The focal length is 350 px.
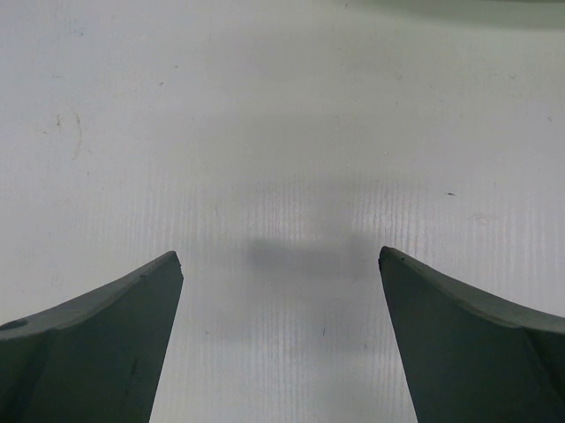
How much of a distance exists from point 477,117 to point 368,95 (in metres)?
0.072

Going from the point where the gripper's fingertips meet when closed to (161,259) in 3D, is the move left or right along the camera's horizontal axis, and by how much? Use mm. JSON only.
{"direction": "left", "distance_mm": 46}

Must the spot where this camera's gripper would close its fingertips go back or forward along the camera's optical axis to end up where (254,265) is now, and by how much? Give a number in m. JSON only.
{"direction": "forward", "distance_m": 0.083}

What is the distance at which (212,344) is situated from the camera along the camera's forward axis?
0.762ft

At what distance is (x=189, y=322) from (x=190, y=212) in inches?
2.99

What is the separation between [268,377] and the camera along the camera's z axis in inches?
8.92

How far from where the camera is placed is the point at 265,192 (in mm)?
235

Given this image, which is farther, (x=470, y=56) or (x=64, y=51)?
(x=64, y=51)

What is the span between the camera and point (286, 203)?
232mm

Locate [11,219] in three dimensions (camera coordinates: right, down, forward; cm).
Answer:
(-21.1, 0.3, 25.9)

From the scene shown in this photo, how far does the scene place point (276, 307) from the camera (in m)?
0.228

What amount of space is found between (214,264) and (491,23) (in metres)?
0.246

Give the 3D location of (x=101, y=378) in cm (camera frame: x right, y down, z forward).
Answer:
(-4.5, 4.0, 8.3)

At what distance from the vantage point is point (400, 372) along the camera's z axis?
217 millimetres

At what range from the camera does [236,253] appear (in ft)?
0.768

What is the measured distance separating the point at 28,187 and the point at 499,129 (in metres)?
0.340

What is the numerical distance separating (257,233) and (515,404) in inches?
7.11

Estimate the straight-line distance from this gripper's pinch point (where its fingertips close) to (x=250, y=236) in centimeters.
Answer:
8.7

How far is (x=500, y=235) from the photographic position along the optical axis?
0.214 m

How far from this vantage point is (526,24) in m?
0.221

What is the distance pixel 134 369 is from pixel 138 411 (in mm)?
14

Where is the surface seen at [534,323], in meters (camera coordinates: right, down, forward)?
(0.049, 0.021, 0.066)

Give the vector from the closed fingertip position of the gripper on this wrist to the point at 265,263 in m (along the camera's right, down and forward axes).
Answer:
(-0.012, 0.015, 0.082)

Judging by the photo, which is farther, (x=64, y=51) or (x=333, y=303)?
(x=64, y=51)
